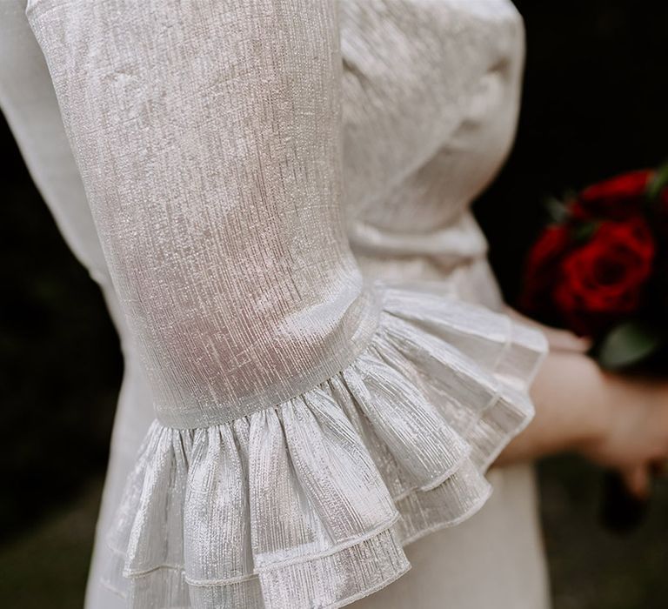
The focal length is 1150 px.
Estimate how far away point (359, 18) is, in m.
0.620
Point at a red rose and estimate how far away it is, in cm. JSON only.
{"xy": [605, 276], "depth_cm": 74.4}
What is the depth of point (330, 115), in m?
0.543
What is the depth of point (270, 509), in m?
0.529
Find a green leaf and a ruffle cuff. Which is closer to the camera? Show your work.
Green leaf: at (627, 344), depth ~ 70.1 cm
Ruffle cuff: at (329, 471), depth ~ 53.1 cm
Compare the depths: 53.1 < 70.1
Closer: ruffle cuff
